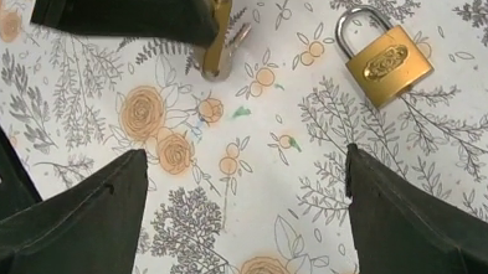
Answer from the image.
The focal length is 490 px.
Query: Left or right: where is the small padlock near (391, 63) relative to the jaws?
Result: right
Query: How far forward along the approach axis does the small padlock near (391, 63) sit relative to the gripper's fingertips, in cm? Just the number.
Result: 9.9
